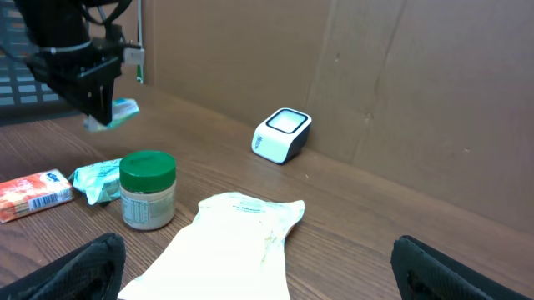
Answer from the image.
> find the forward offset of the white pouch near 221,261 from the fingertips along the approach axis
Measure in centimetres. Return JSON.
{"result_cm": 14.2}
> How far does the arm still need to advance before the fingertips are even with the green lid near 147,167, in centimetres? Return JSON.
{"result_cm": 21.6}
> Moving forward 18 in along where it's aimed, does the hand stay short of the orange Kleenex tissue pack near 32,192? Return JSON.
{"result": false}
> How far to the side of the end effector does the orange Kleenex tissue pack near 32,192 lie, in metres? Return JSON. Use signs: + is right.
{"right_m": -0.293}
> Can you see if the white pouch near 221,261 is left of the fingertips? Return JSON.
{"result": true}
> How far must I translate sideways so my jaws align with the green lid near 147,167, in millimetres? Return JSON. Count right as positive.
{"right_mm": -144}
